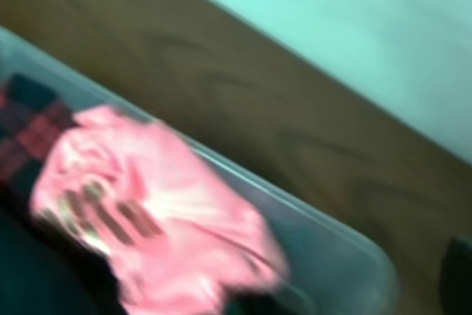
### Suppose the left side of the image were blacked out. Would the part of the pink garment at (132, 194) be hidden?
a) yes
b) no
a) yes

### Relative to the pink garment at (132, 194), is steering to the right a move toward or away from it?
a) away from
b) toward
a) away from

